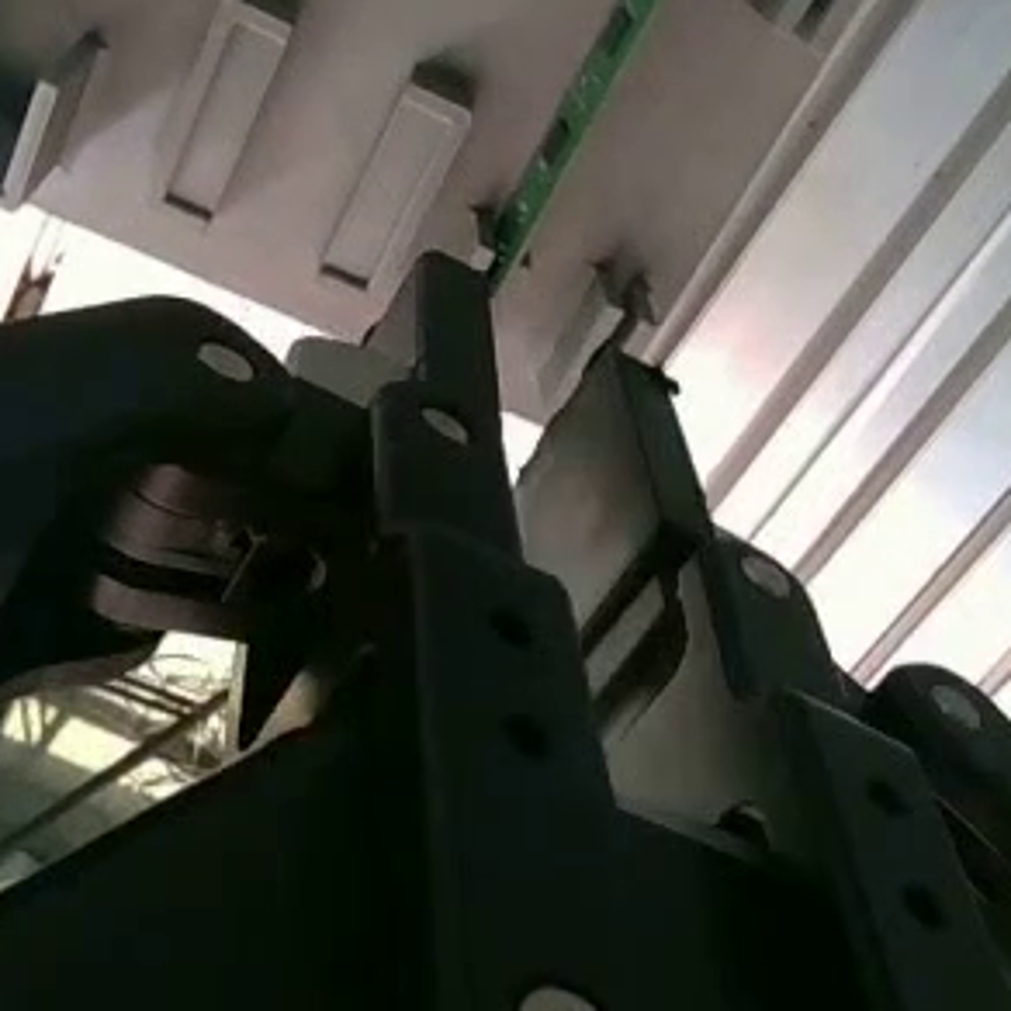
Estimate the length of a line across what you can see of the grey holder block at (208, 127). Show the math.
True size ≈ 5.4 cm
Endpoints: (175, 206), (260, 5)
Size in the image = √((260 - 175)² + (206 - 5)²) = 218 px
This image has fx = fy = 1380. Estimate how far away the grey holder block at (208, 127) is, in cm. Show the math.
Distance from the camera = focal length · true size / size in the image = 1380 · 5.4 / 218 = 34.2 cm
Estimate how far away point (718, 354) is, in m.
0.38
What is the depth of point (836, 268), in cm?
36.8
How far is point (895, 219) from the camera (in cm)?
36.1
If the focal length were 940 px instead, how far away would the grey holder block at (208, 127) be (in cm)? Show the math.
Distance from the camera = focal length · true size / size in the image = 940 · 5.4 / 218 = 23.3 cm
